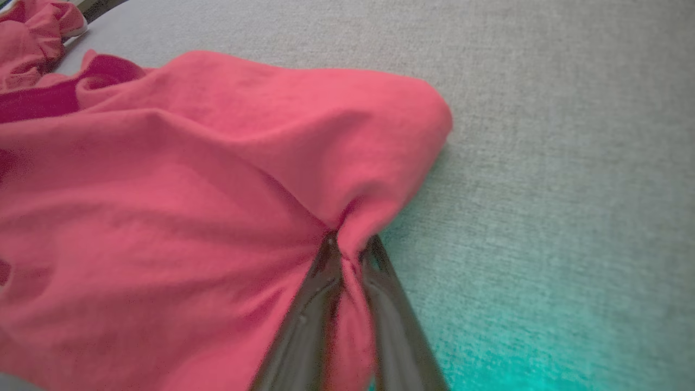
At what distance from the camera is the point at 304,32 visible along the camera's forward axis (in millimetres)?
166

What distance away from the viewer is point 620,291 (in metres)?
0.074

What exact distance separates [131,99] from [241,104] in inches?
1.79

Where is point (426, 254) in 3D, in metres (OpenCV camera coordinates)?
(0.027, 0.013, 0.092)

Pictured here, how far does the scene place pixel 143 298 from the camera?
8.6 centimetres

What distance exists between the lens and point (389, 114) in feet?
0.281

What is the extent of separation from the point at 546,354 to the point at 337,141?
0.087 metres

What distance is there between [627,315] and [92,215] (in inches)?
6.80

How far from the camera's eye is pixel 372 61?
137mm

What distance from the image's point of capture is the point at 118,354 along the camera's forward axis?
0.285ft

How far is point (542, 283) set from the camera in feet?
0.263

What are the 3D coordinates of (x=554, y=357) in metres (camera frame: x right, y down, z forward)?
(0.059, 0.040, 0.073)

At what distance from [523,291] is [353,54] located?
0.452ft

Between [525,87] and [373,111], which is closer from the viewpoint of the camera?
[373,111]

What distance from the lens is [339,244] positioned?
89mm

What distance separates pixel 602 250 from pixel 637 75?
80 mm

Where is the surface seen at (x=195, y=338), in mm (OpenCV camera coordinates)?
(-52, 41, 90)

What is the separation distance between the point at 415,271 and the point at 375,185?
0.033 m

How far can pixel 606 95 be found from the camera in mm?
99

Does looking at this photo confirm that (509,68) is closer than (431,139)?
No
